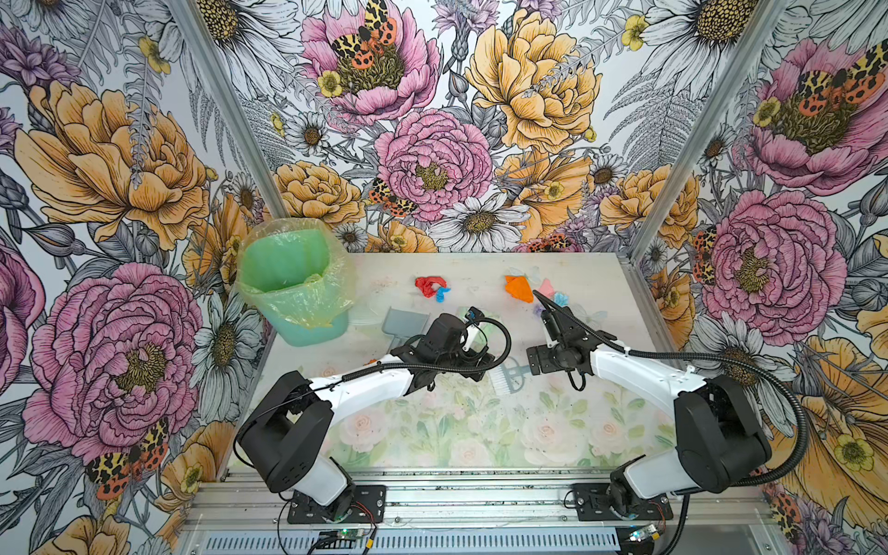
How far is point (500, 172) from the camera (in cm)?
102.6
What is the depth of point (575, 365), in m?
0.668
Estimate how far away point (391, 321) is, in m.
1.067
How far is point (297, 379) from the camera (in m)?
0.477
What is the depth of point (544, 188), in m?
1.076
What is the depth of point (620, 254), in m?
1.285
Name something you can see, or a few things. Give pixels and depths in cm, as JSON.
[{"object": "red paper scrap", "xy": [424, 283], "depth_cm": 109.6}, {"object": "small blue paper scrap", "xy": [439, 296], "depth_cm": 110.9}]
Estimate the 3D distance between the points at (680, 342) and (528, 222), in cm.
58.5
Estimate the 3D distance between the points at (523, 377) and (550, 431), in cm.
14.9
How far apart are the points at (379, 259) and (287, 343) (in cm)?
41.9
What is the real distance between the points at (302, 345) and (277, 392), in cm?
57.0
